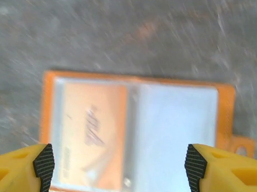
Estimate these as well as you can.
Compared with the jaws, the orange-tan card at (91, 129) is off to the left.
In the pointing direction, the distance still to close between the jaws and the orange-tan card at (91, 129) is 7.5 cm.
